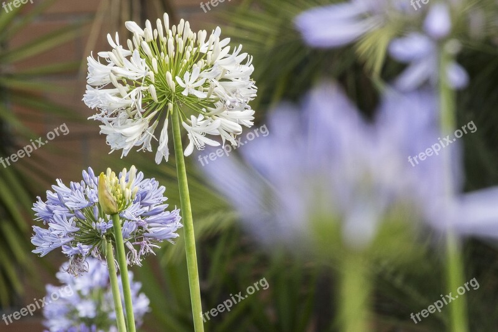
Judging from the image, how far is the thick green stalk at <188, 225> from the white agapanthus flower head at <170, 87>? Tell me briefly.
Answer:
Looks like 15.0 cm.
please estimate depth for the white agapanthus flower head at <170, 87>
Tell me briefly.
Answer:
Around 98.2 cm.
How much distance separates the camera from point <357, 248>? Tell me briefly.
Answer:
Around 95.6 cm.
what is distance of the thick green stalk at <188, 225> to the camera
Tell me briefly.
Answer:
Maybe 90.9 cm.
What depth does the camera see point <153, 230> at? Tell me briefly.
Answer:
Estimated at 97.6 cm.
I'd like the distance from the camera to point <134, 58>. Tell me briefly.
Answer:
That's 96.2 cm.
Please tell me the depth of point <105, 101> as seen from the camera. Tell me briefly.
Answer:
Somewhere near 96.3 cm.
